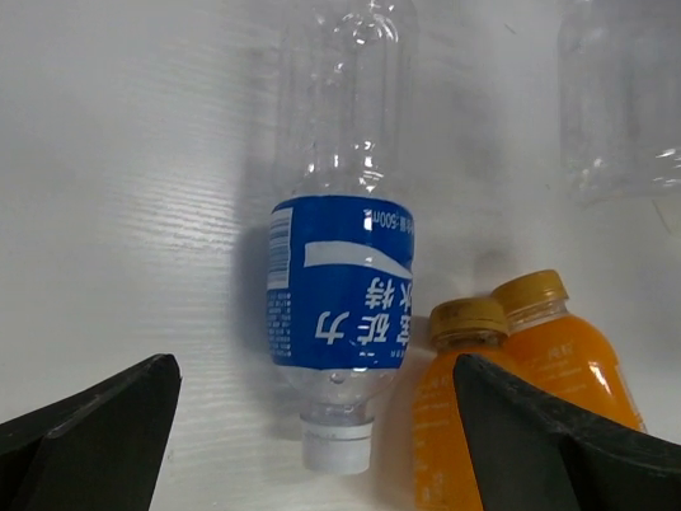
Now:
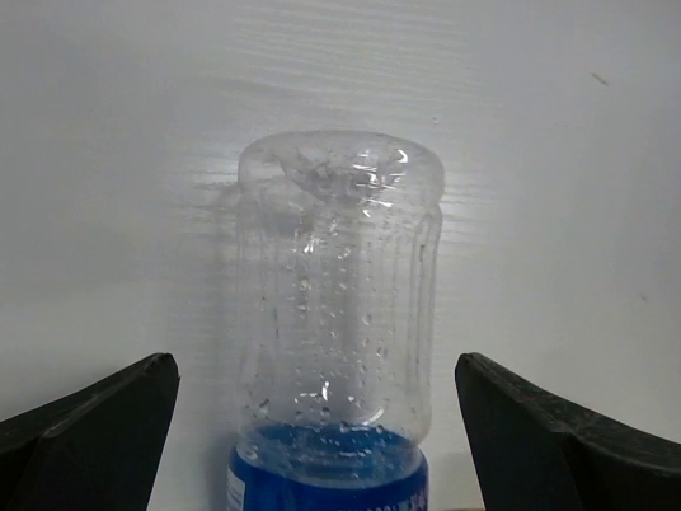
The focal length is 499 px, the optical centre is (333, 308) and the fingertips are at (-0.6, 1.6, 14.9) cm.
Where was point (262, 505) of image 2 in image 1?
[306, 217]
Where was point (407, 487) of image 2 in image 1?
[403, 211]
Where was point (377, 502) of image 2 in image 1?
[387, 210]
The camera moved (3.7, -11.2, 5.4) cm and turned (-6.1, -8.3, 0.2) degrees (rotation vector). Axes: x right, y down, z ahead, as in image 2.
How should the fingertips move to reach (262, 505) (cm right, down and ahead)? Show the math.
Match in image 1: (306, 217)
Lens distortion: small
Without the rotation = (306, 217) rotated by (6.1, 8.3, -0.2) degrees = (378, 160)
Disparity in y = 160 - 505 = -345 px
Pixels from centre = 160 - 308 = -148 px
Depth = (focal length * move down - pixels from centre * move ahead) / disparity = (499 * (-11.2) - (-148) * 5.4) / (-345) = (-5588.8 - (-799.2)) / (-345) = -4789.6 / (-345) = 13.9 cm
Right of the camera = (x - centre x) * depth / focal length = (262 - 333) * 13.9 / 499 = -2.0 cm
Down from the camera = (y - centre y) * depth / focal length = (505 - 308) * 13.9 / 499 = 5.5 cm
Offset = (right, down, depth) - fingertips = (-2.0, 5.5, 13.9) - (-0.6, 1.6, 14.9) = (-1.4, 3.9, -1.0) cm
Between the fingers? maybe
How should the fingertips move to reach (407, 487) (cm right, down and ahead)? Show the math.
Match in image 1: (403, 211)
Lens distortion: small
Without the rotation = (403, 211) rotated by (6.1, 8.3, -0.2) degrees = (481, 150)
Disparity in y = 150 - 487 = -337 px
Pixels from centre = 150 - 308 = -158 px
Depth = (focal length * move down - pixels from centre * move ahead) / disparity = (499 * (-11.2) - (-158) * 5.4) / (-337) = (-5588.8 - (-853.2)) / (-337) = -4735.6 / (-337) = 14.1 cm
Right of the camera = (x - centre x) * depth / focal length = (407 - 333) * 14.1 / 499 = 2.1 cm
Down from the camera = (y - centre y) * depth / focal length = (487 - 308) * 14.1 / 499 = 5.1 cm
Offset = (right, down, depth) - fingertips = (2.1, 5.1, 14.1) - (-0.6, 1.6, 14.9) = (2.7, 3.5, -0.8) cm
Between the fingers? maybe
